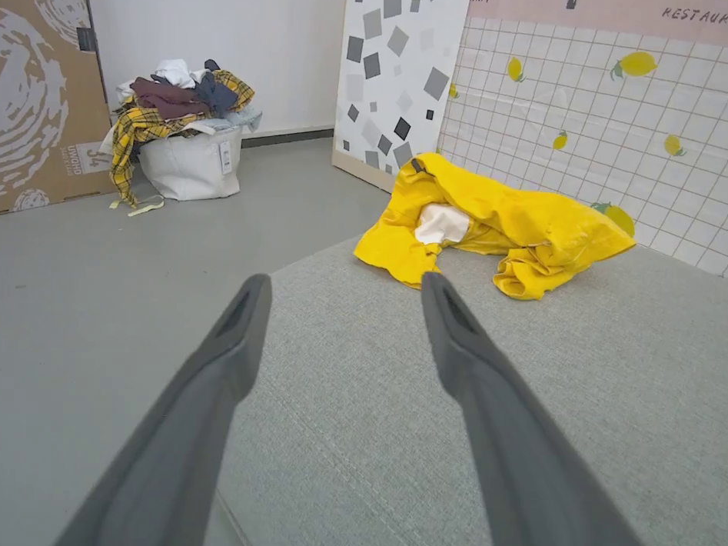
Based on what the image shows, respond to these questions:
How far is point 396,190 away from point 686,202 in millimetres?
795

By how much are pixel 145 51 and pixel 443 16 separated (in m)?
1.045

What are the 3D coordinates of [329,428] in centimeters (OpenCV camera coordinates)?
(-2.5, 10.8, 26.4)

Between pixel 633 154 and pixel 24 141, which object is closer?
pixel 633 154

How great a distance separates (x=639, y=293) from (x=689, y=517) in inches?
8.90

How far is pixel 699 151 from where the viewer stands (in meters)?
0.810

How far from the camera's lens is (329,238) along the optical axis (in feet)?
3.846

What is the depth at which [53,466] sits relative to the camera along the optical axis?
528mm

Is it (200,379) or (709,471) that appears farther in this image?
(709,471)

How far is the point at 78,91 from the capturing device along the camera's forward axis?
1002 millimetres

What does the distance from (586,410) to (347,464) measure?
169mm

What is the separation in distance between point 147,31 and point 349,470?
159.8cm

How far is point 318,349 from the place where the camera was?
0.315 m

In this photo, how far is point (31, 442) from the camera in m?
0.550

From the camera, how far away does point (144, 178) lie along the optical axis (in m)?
1.320

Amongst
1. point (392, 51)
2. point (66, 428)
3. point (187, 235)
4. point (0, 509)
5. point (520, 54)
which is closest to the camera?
point (0, 509)

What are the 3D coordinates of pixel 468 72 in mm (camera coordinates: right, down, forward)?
(303, -585, 1091)

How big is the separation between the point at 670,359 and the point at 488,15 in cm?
103.1

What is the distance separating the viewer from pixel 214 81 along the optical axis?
3.676ft

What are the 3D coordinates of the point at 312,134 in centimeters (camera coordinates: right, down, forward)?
(-27.7, -74.7, 196.9)

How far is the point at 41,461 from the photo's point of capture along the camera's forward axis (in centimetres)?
53.1

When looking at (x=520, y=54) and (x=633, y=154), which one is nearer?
(x=633, y=154)

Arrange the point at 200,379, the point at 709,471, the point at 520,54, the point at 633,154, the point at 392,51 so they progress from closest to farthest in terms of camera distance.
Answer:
the point at 200,379
the point at 709,471
the point at 633,154
the point at 520,54
the point at 392,51
